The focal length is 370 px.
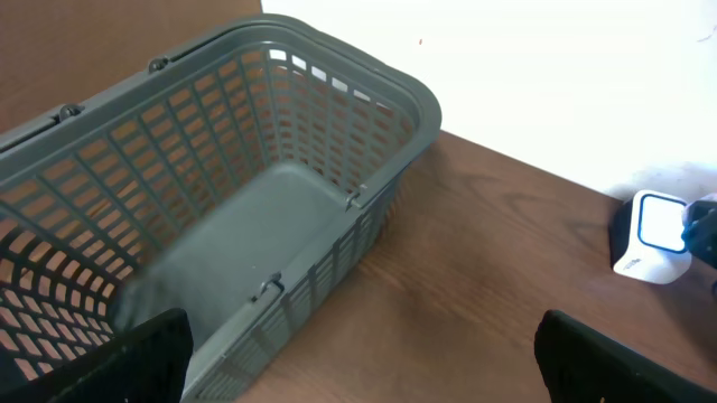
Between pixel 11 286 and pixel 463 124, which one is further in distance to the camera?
pixel 463 124

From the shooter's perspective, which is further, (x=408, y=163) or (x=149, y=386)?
(x=408, y=163)

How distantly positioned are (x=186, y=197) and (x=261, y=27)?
0.827 ft

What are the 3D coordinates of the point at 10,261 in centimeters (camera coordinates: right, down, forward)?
(-34.7, 5.9, 35.6)

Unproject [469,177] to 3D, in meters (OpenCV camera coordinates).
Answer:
(0.204, -0.046, 0.683)

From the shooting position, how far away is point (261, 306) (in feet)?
0.832

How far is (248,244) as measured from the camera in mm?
561

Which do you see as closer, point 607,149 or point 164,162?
point 164,162

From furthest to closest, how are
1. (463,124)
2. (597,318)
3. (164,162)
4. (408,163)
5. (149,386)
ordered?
(463,124) > (597,318) > (164,162) > (408,163) > (149,386)

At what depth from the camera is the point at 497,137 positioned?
0.701 meters

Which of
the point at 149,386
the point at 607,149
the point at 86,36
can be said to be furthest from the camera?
the point at 607,149

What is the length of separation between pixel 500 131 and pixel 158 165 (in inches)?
22.67

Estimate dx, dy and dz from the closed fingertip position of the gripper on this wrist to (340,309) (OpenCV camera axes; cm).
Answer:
(-3.0, 12.4, 43.9)

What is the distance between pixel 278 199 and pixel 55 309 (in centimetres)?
31.4

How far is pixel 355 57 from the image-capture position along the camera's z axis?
42.0 centimetres

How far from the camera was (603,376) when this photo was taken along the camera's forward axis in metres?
0.070

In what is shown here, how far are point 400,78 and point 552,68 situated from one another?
308mm

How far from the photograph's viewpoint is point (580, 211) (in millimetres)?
650

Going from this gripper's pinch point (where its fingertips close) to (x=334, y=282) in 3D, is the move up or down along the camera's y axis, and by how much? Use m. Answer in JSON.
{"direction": "down", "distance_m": 0.073}

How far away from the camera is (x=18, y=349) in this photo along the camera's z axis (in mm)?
305

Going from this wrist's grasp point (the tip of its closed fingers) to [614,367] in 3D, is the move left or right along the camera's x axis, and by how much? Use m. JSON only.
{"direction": "right", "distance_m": 0.048}

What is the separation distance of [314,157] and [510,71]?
1.156 ft

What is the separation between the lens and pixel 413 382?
1.586 ft

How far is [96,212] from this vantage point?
419mm

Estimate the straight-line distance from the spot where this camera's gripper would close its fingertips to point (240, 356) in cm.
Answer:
26.2

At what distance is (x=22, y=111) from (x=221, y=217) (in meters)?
0.279

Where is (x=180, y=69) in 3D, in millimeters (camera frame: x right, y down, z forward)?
(-205, -150, 410)
